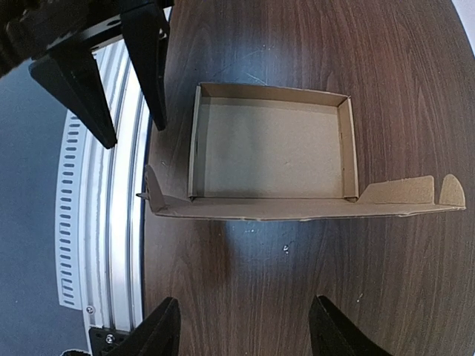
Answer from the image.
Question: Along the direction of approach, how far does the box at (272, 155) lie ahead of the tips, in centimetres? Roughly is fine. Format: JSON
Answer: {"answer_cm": 24}

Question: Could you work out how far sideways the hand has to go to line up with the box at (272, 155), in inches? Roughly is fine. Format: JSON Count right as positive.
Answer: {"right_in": 2}

